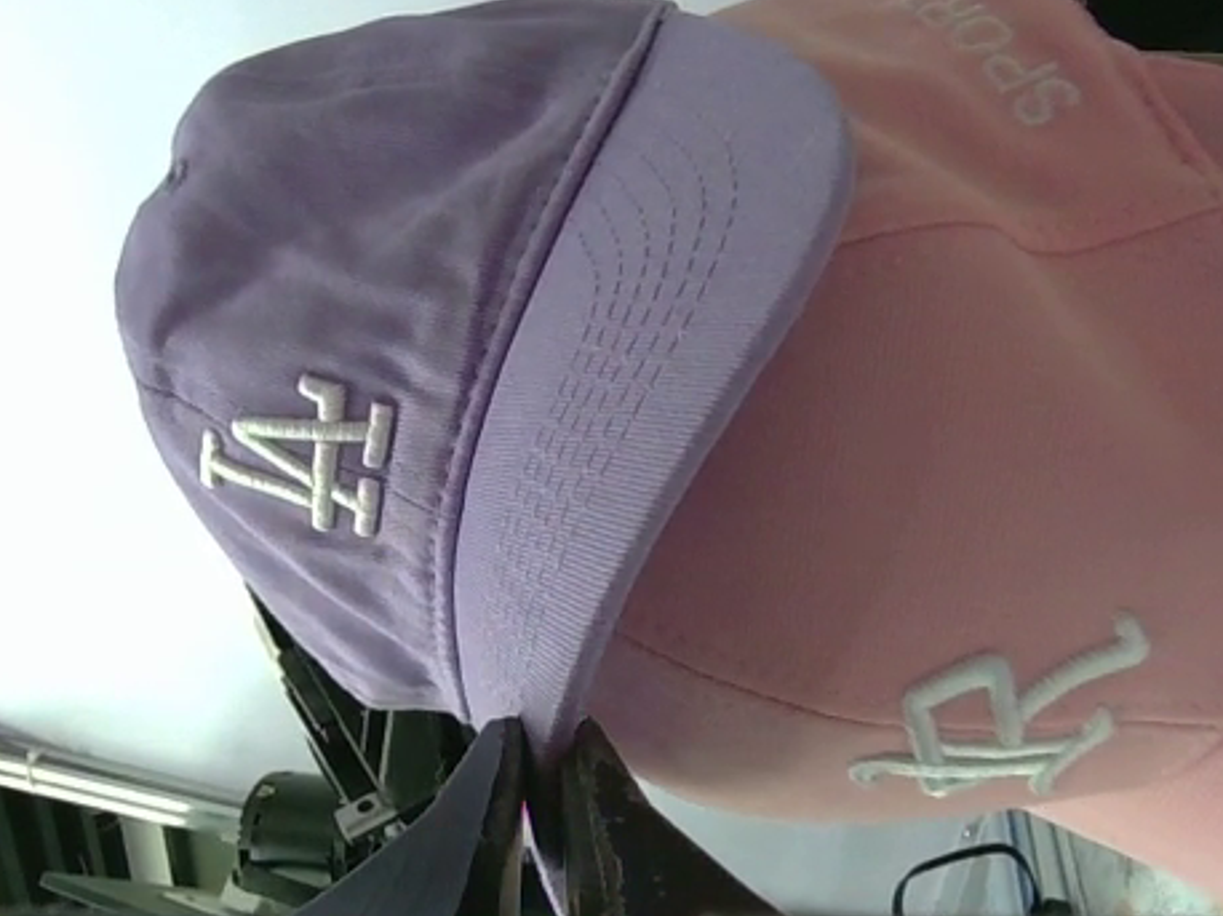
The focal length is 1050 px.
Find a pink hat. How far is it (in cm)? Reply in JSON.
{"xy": [1037, 532], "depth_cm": 16.9}
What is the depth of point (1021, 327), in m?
0.16
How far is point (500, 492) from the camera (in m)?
0.15
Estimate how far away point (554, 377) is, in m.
0.15
